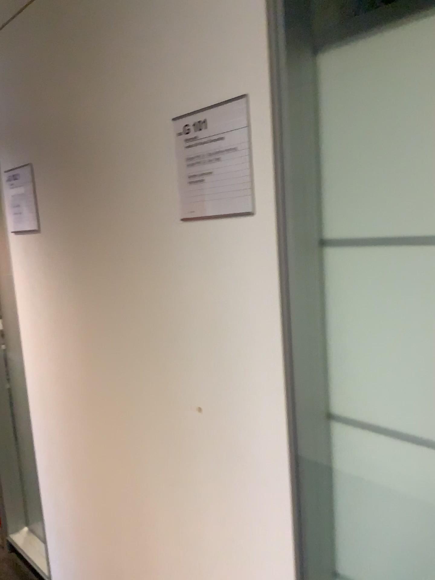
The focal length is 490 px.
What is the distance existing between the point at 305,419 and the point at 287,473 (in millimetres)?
111

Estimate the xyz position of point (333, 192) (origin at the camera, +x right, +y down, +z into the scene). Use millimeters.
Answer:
(218, -171, 909)

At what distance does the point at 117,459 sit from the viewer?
4.66 feet

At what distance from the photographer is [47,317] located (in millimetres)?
1627

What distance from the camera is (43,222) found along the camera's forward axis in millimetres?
1560

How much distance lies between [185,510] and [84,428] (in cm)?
50

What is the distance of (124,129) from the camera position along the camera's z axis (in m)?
1.17

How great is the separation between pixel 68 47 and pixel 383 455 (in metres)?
1.26

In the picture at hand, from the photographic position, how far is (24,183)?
162 centimetres

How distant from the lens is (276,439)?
3.10 ft

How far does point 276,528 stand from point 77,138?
3.57ft

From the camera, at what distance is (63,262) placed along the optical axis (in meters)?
1.50

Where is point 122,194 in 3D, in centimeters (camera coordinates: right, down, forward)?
(-24, -22, 122)

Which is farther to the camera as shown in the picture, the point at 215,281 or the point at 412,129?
the point at 215,281

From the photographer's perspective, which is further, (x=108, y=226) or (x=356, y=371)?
(x=108, y=226)

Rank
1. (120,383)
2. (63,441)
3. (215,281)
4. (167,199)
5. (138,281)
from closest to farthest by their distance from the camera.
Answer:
(215,281) → (167,199) → (138,281) → (120,383) → (63,441)

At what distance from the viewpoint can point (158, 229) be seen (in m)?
1.13

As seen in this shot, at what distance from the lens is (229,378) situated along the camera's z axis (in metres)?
1.02

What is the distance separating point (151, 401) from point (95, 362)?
28cm

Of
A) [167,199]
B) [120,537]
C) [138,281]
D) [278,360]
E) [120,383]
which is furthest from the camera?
[120,537]

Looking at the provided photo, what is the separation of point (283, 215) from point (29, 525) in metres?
2.15

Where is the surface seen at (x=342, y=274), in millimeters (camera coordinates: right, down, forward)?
(238, -18, 919)

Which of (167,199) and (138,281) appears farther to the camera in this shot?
(138,281)
